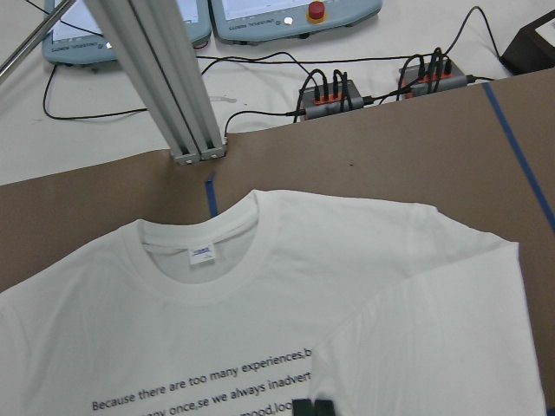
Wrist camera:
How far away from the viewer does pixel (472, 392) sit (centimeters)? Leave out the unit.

42.0

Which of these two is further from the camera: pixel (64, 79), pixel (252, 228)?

pixel (64, 79)

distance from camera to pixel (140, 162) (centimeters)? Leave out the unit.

52.7

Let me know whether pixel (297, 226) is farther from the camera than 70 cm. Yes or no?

No.

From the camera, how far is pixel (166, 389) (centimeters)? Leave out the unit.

42.8

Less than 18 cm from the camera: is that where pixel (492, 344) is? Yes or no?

No.

